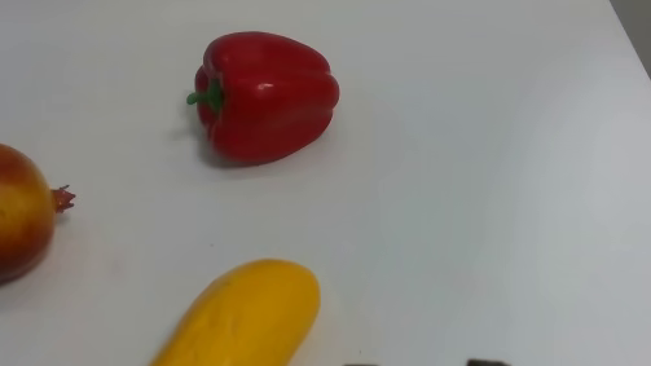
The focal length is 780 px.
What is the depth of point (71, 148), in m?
0.54
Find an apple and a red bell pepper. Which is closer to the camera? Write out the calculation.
Apple: pixel (14, 214), depth ≈ 42.9 cm
Red bell pepper: pixel (267, 93), depth ≈ 48.5 cm
Depths: 42.9 < 48.5
Closer to the camera: apple
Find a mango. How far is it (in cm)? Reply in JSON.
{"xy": [224, 351], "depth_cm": 38.4}
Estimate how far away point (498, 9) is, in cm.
65.2
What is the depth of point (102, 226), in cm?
49.4
